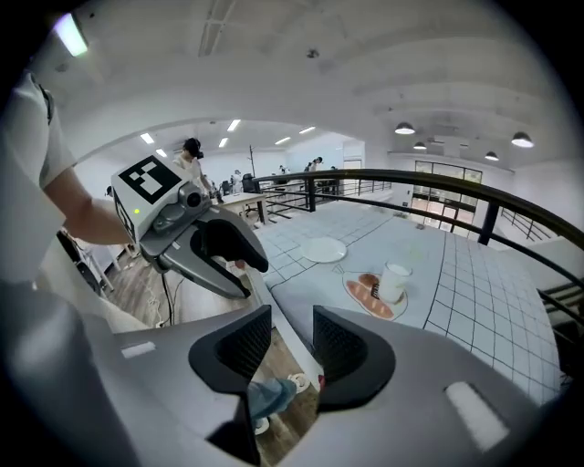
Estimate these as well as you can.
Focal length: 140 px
The surface at (x=317, y=244) and the surface at (x=399, y=176): which is further from the camera?

The surface at (x=399, y=176)

In this picture, how far from the camera is the surface at (x=268, y=259)? In cm, please.

Approximately 42.7 centimeters

Say whether the surface at (x=253, y=240) is located less than 10 centimeters from the camera that shot this. Return a boolean.

False

What's nearer the camera in this picture, the surface at (x=305, y=326) or the surface at (x=339, y=264)?

The surface at (x=305, y=326)

What's the camera's distance to the surface at (x=201, y=263)? In cm, please.

Approximately 12.2 centimeters

